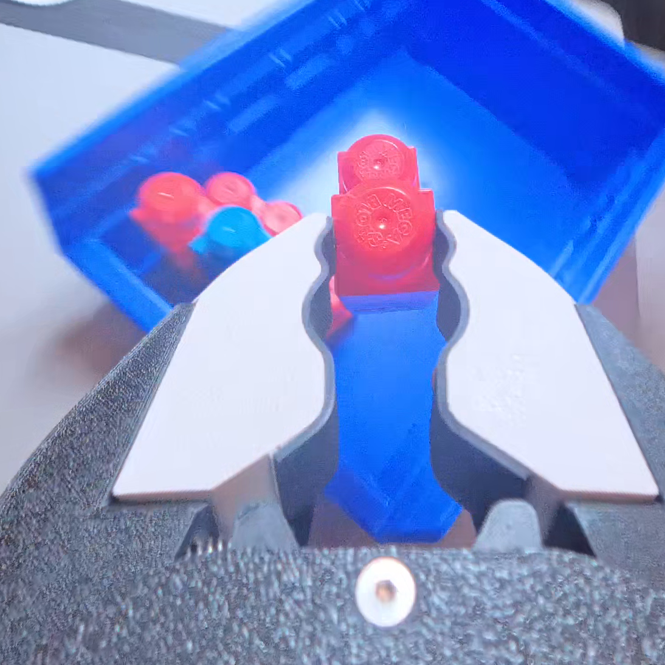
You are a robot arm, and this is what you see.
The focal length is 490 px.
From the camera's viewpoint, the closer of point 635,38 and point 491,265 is point 491,265.
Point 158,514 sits 6.8 centimetres from the camera.
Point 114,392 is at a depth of 8.3 centimetres.
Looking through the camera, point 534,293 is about 9.3 centimetres away.
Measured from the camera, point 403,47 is 35.1 centimetres away.
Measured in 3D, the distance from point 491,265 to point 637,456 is 4.7 centimetres.
